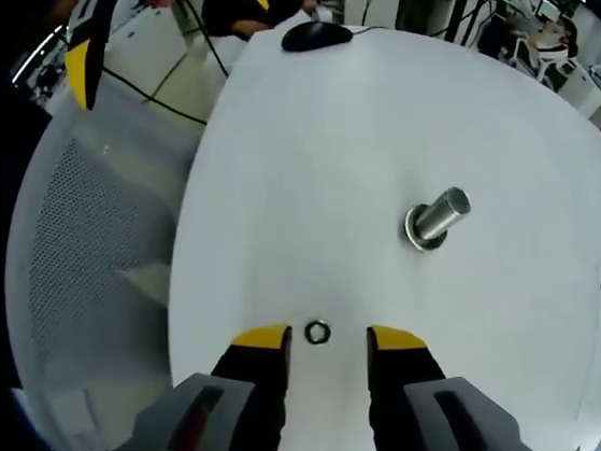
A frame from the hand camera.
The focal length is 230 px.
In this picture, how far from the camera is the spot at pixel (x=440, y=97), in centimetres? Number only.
20.9

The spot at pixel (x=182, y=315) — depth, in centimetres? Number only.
16.6

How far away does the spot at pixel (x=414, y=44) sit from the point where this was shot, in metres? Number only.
0.254

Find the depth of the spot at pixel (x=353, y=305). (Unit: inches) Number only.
6.1

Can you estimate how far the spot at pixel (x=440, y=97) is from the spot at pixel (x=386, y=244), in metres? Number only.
0.206

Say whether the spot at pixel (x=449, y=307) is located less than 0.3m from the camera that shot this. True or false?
True

